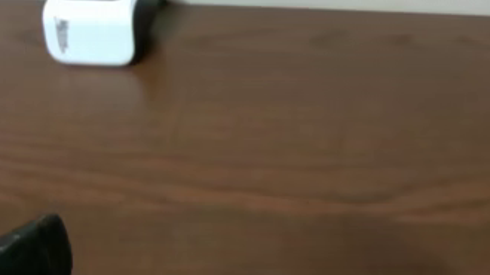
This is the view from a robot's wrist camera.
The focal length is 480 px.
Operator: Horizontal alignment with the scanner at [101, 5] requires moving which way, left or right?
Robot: Left.
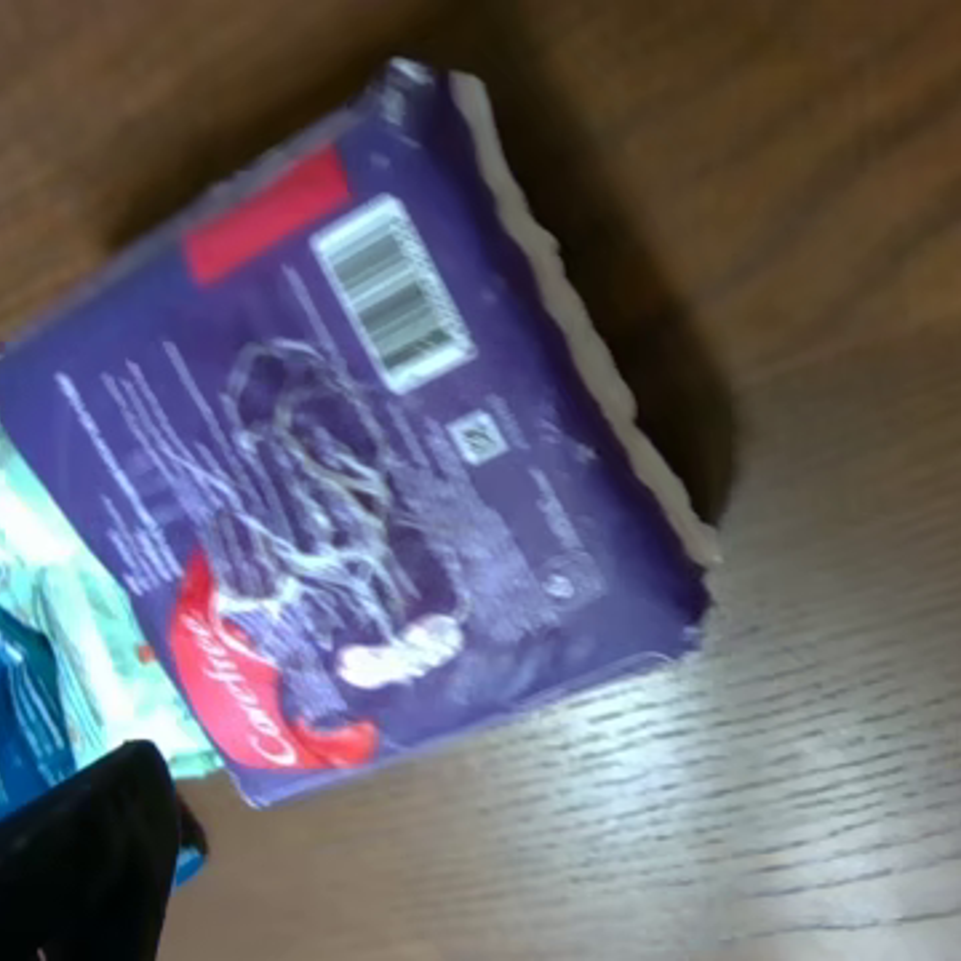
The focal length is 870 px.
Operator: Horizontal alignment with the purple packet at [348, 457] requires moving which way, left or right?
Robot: Left.
